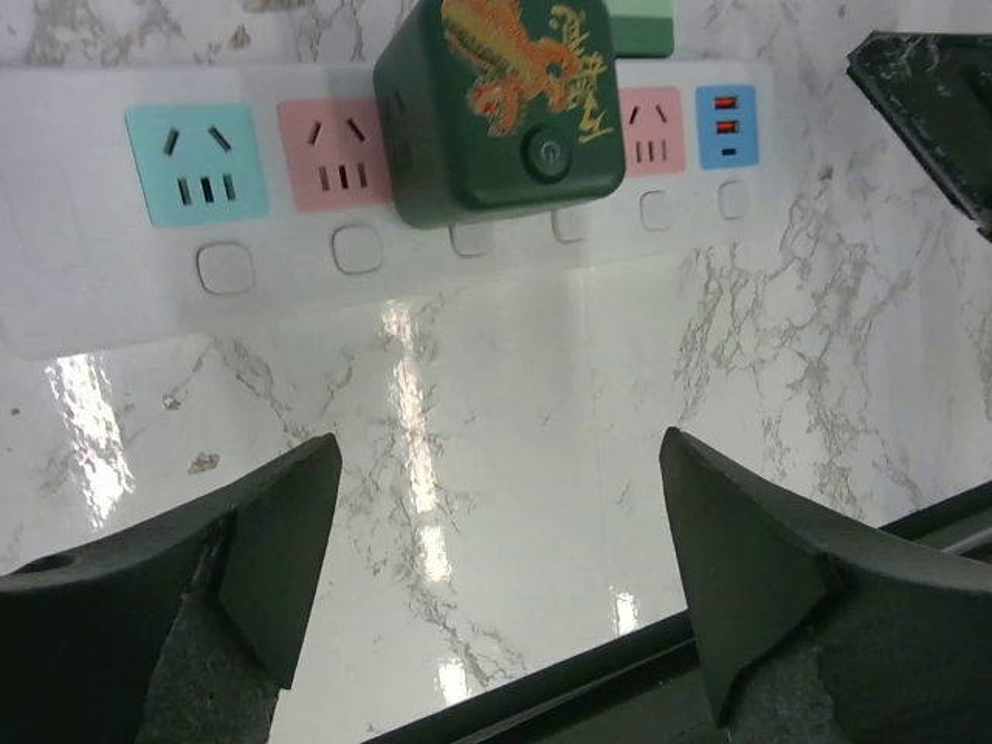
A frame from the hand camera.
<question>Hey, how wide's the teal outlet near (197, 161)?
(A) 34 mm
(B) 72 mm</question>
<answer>(A) 34 mm</answer>
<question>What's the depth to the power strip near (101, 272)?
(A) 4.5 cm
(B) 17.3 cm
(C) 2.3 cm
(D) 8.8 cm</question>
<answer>(B) 17.3 cm</answer>
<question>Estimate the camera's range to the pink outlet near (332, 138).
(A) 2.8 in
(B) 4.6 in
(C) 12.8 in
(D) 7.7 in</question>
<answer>(D) 7.7 in</answer>
